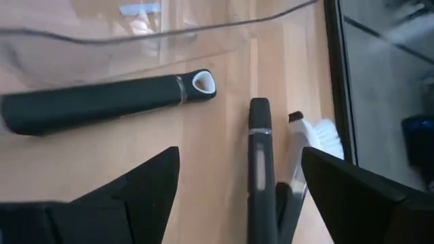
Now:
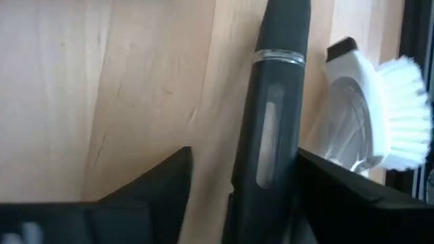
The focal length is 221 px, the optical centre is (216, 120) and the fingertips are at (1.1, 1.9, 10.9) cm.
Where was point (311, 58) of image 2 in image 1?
[279, 122]
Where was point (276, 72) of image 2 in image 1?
[257, 139]
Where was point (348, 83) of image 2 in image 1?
[300, 134]
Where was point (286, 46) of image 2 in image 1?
[260, 127]
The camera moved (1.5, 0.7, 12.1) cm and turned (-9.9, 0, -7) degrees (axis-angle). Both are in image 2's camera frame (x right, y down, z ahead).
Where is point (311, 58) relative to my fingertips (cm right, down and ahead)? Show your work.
In image 1: (279, 122)
Lens distortion: small
Without the rotation = (279, 122) rotated by (9.9, 0, 7) degrees = (281, 91)
Shift in y = 91 - 58 = 33 px
Pixels from centre = 91 - 120 = -29 px
Depth = (focal length · move down - pixels from centre · move ahead) / shift = (221 · 0.7 - (-29) · 12.1) / 33 = (154.7 - (-350.9)) / 33 = 505.6 / 33 = 15.3 cm
Right of the camera = (x - centre x) · depth / focal length = (311 - 216) · 15.3 / 221 = 6.6 cm
Down from the camera = (y - centre y) · depth / focal length = (58 - 120) · 15.3 / 221 = -4.3 cm
From the fingertips = (right, down, depth) - fingertips = (6.6, -4.3, 15.3) - (1.1, 1.9, 10.9) = (5.5, -6.2, 4.4) cm
Between the fingers? no
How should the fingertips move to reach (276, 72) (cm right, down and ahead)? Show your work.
In image 1: (257, 139)
Lens distortion: small
Without the rotation = (257, 139) rotated by (9.9, 0, 7) degrees = (257, 106)
Shift in y = 106 - 72 = 34 px
Pixels from centre = 106 - 120 = -14 px
Depth = (focal length · move down - pixels from centre · move ahead) / shift = (221 · 0.7 - (-14) · 12.1) / 34 = (154.7 - (-169.4)) / 34 = 324.1 / 34 = 9.5 cm
Right of the camera = (x - centre x) · depth / focal length = (276 - 216) · 9.5 / 221 = 2.6 cm
Down from the camera = (y - centre y) · depth / focal length = (72 - 120) · 9.5 / 221 = -2.1 cm
From the fingertips = (right, down, depth) - fingertips = (2.6, -2.1, 9.5) - (1.1, 1.9, 10.9) = (1.5, -4.0, -1.4) cm
Between the fingers? no
